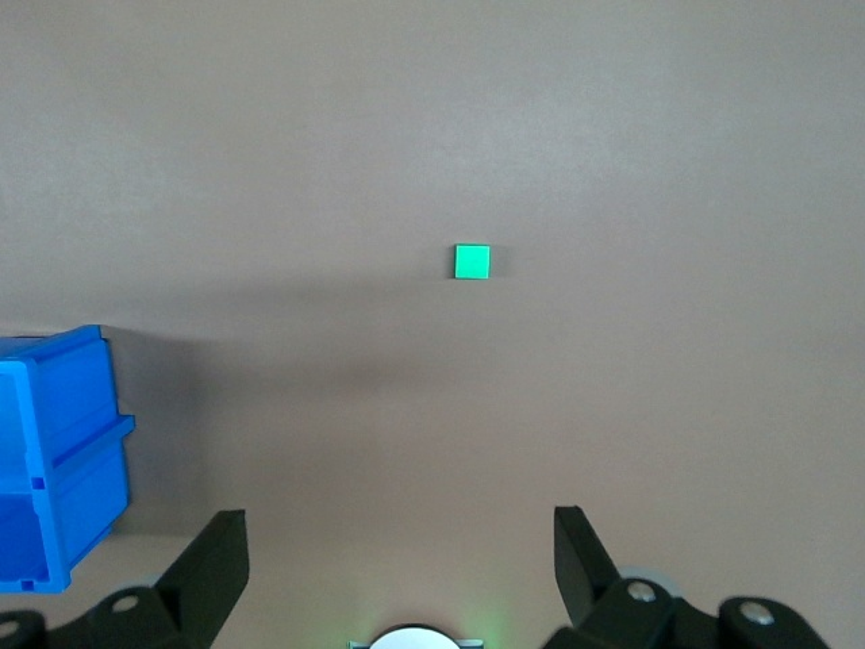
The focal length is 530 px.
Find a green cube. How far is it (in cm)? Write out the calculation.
Pixel: (472, 261)
Opposite edges: (453, 261), (491, 261)
Apparent span = 491 - 453 = 38 px
Physical span ≈ 4.1 cm
Distance from the camera = focal length × physical span / apparent span = 530 × 4.1 / 38 = 57.2 cm
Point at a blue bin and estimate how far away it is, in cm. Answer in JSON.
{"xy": [61, 460], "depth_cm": 53.6}
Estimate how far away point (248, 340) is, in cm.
62.2
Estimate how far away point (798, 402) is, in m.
0.621
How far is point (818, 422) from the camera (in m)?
0.626
